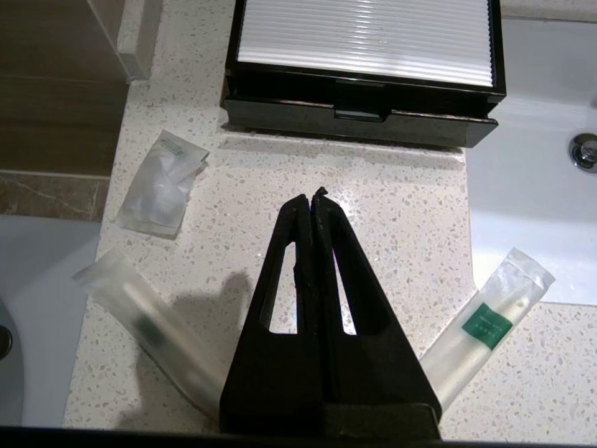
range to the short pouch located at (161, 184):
315 mm.
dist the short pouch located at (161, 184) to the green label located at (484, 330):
277 mm.
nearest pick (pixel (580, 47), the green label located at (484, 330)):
The green label located at (484, 330).
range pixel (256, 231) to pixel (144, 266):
96 mm.
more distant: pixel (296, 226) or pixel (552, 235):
Pixel (552, 235).
